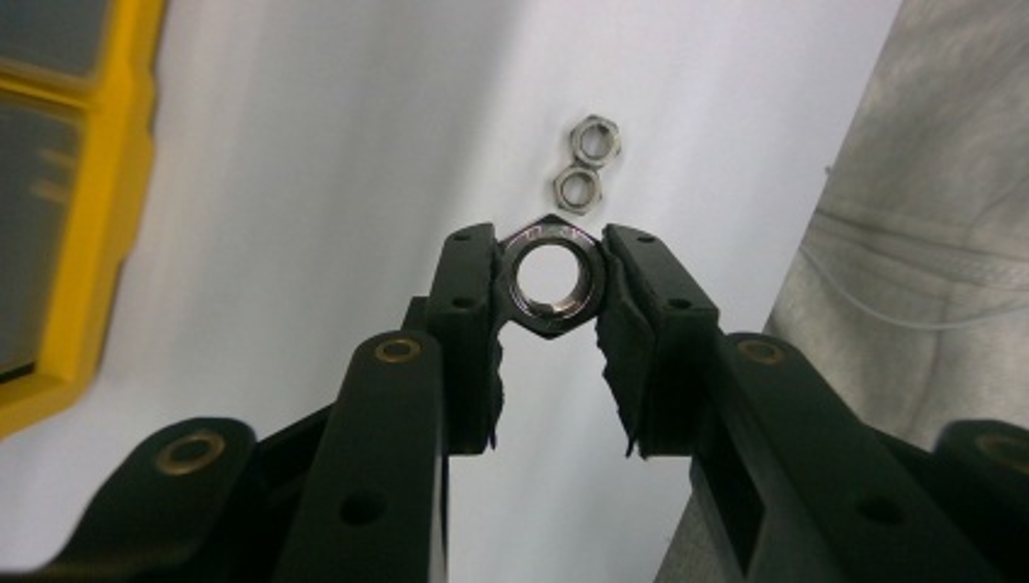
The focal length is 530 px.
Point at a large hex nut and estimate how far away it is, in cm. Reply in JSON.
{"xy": [547, 319], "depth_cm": 9.6}
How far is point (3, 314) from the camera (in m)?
0.209
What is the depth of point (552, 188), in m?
0.249
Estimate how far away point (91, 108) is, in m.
0.212
